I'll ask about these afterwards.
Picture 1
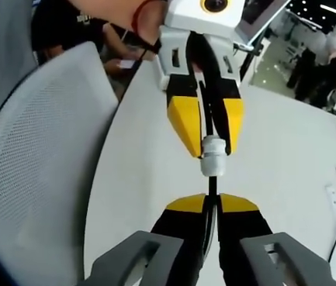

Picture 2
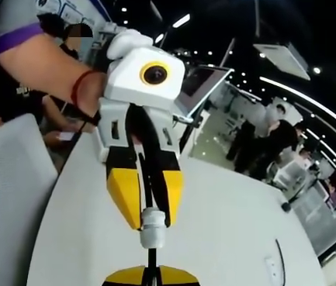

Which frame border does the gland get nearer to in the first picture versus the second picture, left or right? right
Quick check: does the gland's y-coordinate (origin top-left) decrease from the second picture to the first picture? yes
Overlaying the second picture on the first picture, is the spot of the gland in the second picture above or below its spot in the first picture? below
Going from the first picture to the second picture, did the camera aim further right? yes
